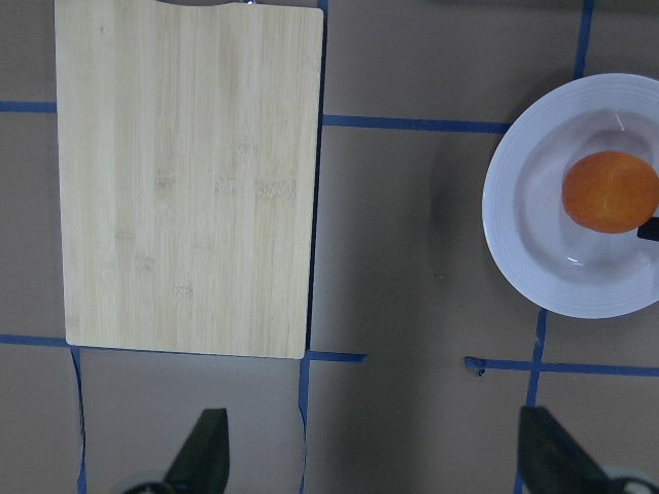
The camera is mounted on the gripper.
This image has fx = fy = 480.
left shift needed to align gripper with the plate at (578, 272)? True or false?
False.
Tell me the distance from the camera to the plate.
46 cm.
